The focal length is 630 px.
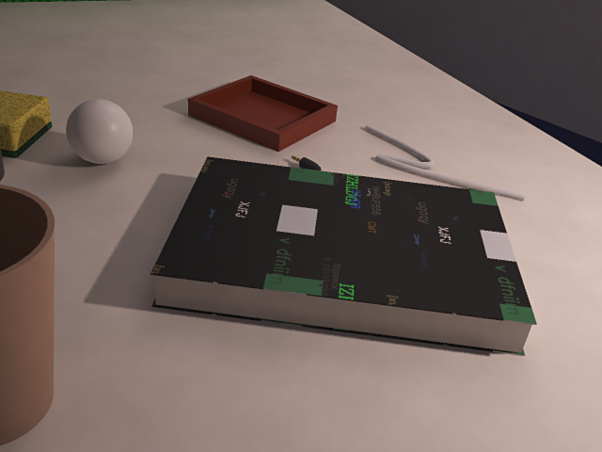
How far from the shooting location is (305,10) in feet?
3.473

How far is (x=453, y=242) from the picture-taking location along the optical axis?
0.458 meters

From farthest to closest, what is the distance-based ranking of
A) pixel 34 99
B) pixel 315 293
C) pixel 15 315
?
pixel 34 99 > pixel 315 293 > pixel 15 315

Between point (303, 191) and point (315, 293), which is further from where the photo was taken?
point (303, 191)

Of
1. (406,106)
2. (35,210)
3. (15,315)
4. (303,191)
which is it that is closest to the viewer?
(15,315)

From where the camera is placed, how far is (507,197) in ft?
1.899

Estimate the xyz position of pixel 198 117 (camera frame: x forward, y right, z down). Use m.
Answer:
(0.658, -0.107, -0.113)

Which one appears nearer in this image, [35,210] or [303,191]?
[35,210]

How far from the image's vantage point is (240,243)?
43.2cm

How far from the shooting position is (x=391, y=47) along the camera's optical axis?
3.053 feet

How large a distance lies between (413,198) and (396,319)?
0.137 m

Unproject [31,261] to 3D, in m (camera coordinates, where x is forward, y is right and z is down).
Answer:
(0.268, -0.114, 0.015)

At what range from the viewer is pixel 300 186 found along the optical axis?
19.89 inches

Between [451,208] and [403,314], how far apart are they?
0.438 feet

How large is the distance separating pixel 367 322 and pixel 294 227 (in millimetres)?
92

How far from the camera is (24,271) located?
10.48 inches

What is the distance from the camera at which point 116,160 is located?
57.0cm

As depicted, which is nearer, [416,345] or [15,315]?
[15,315]

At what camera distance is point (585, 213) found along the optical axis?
0.567 m

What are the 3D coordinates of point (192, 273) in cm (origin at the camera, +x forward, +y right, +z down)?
(40.0, -6.9, 3.0)

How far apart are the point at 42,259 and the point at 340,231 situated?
0.749ft

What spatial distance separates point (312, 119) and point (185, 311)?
0.298 metres

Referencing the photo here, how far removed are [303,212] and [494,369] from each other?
0.571 ft
